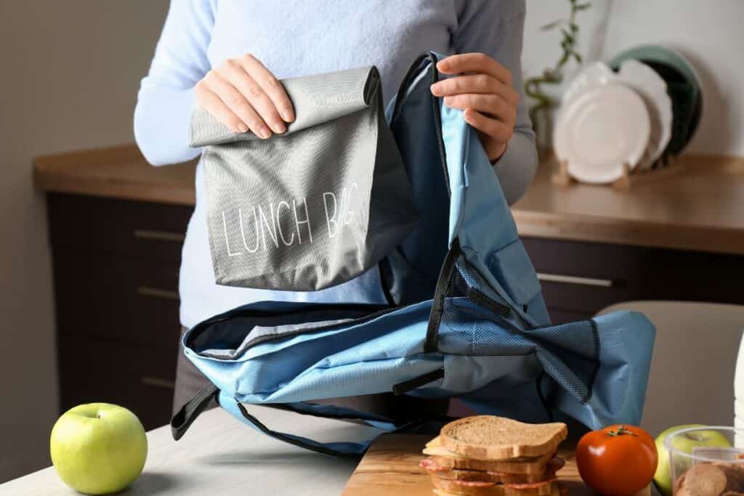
### 0.19 m of clearance, enough for the blue backpack seen at (428,313)? Yes or no?
no

### closer one? the white plate seen at (652,104) / the gray lunch bag seen at (306,189)
gray lunch bag

